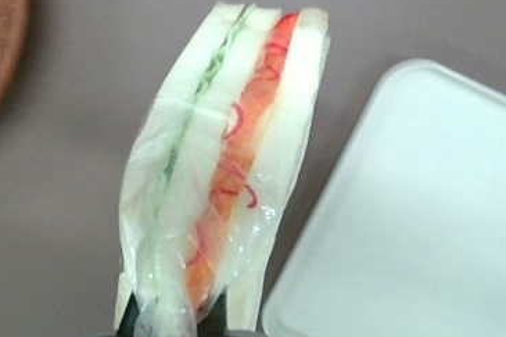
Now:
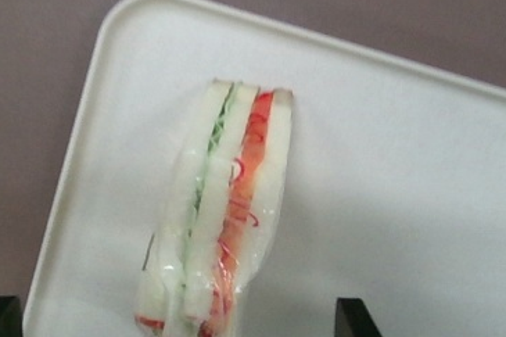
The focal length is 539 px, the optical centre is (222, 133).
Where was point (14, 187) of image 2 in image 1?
hidden
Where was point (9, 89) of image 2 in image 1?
hidden
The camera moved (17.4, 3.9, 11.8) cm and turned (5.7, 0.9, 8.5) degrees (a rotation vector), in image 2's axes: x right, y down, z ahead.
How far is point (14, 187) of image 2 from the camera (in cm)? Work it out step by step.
Same point in image 1: hidden, so can't triangulate
Depth by eye ~ 31.3 cm
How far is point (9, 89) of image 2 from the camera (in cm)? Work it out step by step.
Same point in image 1: hidden, so can't triangulate
Depth by eye ~ 30.9 cm
